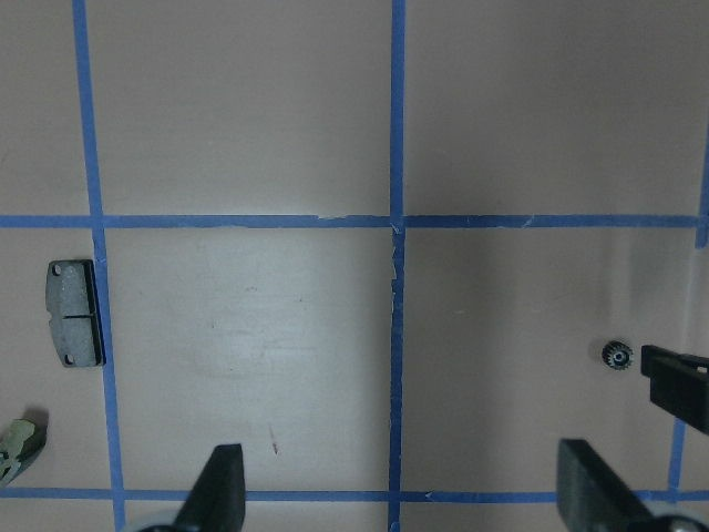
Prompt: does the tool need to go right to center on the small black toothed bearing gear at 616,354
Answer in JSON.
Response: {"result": true}

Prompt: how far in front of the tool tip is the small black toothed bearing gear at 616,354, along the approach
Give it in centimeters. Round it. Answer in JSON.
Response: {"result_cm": 26}

